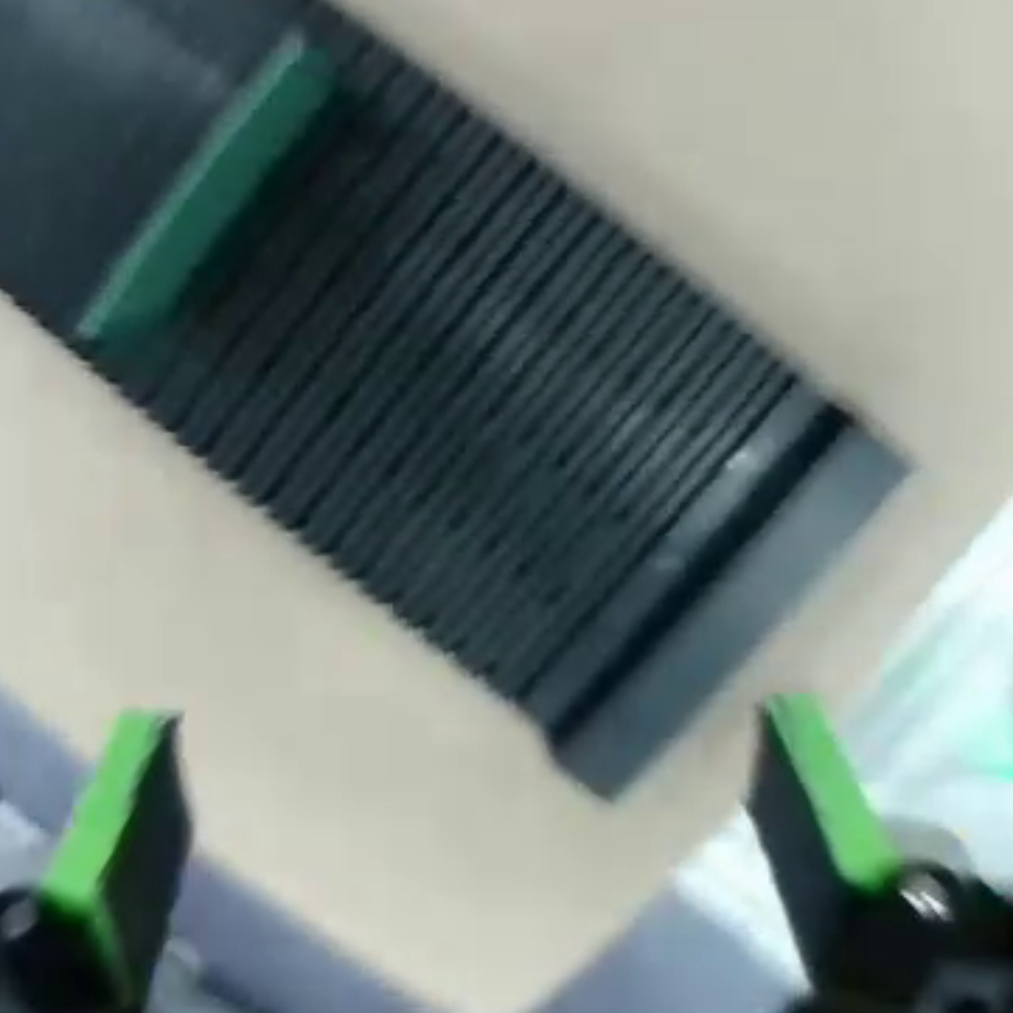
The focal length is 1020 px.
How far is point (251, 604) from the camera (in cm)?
40.9
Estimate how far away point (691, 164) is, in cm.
38.4
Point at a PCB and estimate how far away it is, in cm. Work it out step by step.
Pixel: (203, 203)
Opposite edges: (97, 342), (318, 48)
Apparent span = √((318 − 97)² + (342 − 48)²) = 368 px
Physical span ≈ 12.8 cm
Depth = focal length × physical span / apparent span = 1020 × 12.8 / 368 = 35.5 cm
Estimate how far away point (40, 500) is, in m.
0.413
